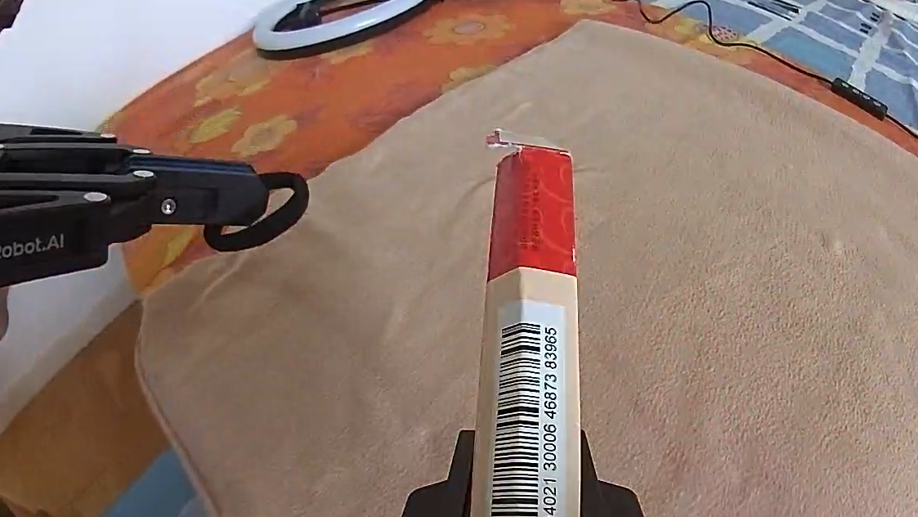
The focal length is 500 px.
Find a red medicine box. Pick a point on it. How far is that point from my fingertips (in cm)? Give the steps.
Where the fingertips would meet: pixel (526, 454), depth: about 12.9 cm
Red medicine box: pixel (530, 344), depth: about 8.6 cm
Ahead = object depth - fingertip depth = 8.6 - 12.9 = -4.3 cm
Right of the fingertips: about 0.0 cm
Down from the fingertips: about -3.1 cm
Total distance = sqrt(ahead^2 + right^2 + down^2) = sqrt((-4.3)^2 + 0.0^2 + (-3.1)^2) = 5.3 cm
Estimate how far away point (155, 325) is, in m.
0.25
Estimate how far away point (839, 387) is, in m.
0.22
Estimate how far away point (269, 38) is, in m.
0.49
